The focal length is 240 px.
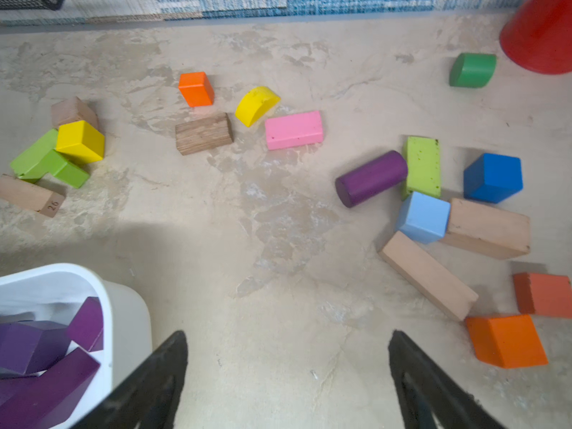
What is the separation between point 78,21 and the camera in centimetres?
38.5

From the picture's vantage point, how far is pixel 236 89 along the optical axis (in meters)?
0.301

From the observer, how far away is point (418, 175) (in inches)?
8.82

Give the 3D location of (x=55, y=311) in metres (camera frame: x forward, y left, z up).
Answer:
(0.233, 0.220, -0.087)

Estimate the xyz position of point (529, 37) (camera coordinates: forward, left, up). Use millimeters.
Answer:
(255, -263, 178)

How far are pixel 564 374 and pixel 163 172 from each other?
0.392 meters

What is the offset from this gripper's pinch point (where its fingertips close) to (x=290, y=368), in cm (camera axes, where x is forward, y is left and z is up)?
(10.3, -0.2, -6.8)

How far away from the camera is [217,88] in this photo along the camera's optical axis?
304 millimetres

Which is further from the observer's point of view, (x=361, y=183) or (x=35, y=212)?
(x=35, y=212)

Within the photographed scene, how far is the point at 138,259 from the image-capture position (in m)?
0.241

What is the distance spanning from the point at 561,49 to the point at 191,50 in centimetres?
42.7

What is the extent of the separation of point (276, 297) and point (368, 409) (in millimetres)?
105

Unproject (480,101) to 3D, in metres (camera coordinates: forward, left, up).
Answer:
(0.262, -0.214, 0.116)

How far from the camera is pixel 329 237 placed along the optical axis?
23.0cm

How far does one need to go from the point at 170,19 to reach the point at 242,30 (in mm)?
143

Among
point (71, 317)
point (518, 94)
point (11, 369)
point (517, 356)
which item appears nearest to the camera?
point (517, 356)

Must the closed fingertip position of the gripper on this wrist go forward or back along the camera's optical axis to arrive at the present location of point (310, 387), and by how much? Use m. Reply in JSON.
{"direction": "forward", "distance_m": 0.097}

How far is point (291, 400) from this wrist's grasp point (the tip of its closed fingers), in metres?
0.129

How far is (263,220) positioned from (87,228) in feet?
0.618

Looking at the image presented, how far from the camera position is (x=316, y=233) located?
0.762 feet

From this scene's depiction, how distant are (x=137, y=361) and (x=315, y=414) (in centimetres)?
14.1

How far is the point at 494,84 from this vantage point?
0.267 m

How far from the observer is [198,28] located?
34.6 cm

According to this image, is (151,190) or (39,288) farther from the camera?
(151,190)

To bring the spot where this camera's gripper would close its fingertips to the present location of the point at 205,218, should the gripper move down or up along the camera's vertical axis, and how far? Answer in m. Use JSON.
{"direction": "up", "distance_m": 0.047}

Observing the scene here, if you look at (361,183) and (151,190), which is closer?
(361,183)

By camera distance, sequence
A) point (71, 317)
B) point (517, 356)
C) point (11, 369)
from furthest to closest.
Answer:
point (71, 317)
point (11, 369)
point (517, 356)
